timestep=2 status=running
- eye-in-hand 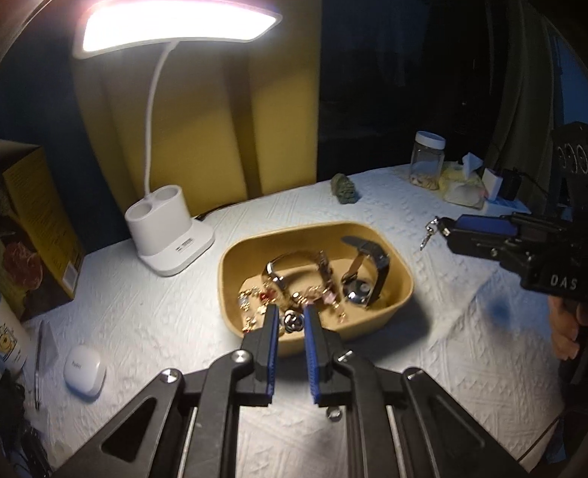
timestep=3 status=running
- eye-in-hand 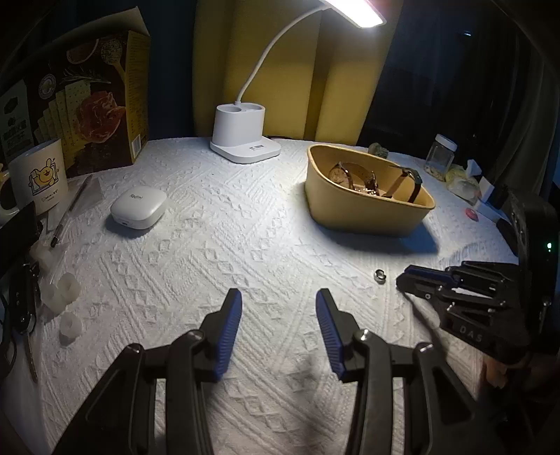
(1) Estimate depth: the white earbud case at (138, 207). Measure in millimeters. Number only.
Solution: 173
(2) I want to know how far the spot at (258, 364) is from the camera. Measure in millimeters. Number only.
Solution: 123
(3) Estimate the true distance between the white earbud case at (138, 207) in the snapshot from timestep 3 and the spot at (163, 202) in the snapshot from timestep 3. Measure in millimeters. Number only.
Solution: 26
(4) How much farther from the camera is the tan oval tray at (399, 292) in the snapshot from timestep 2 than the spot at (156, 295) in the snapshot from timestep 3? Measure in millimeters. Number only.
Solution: 57
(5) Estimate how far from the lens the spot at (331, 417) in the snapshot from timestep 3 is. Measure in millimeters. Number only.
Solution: 100
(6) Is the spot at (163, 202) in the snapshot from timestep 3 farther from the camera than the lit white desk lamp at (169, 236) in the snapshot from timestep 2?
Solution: no
